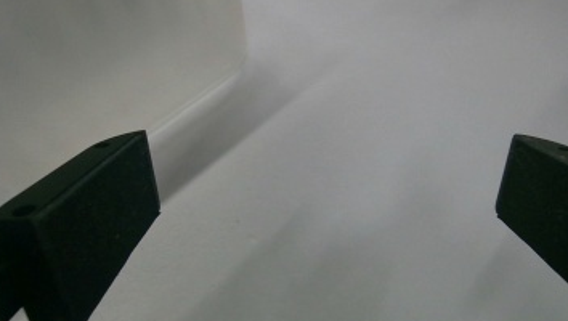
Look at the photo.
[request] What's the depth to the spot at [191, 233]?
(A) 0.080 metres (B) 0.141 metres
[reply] B
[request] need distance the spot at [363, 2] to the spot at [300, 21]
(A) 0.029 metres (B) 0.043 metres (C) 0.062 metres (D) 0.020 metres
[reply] B
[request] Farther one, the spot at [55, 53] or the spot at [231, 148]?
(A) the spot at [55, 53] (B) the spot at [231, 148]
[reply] B
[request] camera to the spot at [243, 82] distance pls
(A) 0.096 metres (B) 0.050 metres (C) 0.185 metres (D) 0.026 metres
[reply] C
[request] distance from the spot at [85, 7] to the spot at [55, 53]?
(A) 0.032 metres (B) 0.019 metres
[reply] B
